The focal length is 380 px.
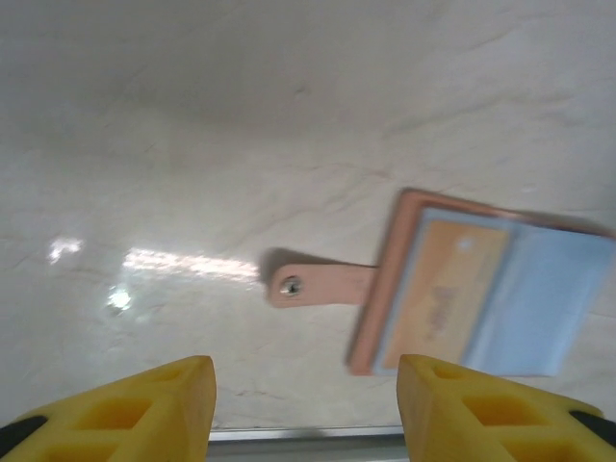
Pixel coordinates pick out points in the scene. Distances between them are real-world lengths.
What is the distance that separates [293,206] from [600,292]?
0.225 metres

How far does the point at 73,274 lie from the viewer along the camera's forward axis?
6.09 inches

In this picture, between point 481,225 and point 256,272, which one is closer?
point 256,272

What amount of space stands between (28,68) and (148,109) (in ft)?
0.129

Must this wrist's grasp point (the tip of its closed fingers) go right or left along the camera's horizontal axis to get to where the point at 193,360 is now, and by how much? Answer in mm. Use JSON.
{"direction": "left", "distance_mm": 25}

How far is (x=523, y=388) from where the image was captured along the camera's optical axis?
7.0cm

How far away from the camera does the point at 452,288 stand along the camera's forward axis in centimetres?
21.3

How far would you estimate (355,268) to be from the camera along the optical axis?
0.191 metres

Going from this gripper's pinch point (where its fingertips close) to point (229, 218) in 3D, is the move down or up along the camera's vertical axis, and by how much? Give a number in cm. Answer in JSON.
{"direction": "up", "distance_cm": 4.1}

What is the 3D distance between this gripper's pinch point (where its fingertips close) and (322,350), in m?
0.115

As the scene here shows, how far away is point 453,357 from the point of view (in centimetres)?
23.3

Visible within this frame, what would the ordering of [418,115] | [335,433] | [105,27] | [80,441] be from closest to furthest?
[80,441] < [105,27] < [418,115] < [335,433]

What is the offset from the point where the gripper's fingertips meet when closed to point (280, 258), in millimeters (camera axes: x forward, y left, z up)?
(86, 11, 23)

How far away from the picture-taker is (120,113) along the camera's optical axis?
14.0 centimetres

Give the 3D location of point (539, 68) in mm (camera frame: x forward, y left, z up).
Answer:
(182, -115, 79)

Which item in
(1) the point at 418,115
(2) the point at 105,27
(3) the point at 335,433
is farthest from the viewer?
(3) the point at 335,433

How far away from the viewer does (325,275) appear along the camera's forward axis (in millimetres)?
187

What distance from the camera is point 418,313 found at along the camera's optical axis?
0.212 metres

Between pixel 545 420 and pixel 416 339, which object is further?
pixel 416 339

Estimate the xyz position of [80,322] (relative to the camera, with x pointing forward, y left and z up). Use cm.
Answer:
(16.2, 9.6, -3.9)

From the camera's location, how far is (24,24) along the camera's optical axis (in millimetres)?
124

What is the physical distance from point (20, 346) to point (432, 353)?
0.691ft

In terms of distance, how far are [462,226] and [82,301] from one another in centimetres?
18.5

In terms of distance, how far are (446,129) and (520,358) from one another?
167 mm

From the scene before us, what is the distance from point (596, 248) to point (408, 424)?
0.679 ft

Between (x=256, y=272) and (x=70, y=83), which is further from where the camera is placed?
(x=256, y=272)

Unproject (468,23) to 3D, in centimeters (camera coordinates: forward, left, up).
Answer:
(16.5, -7.3, 9.2)
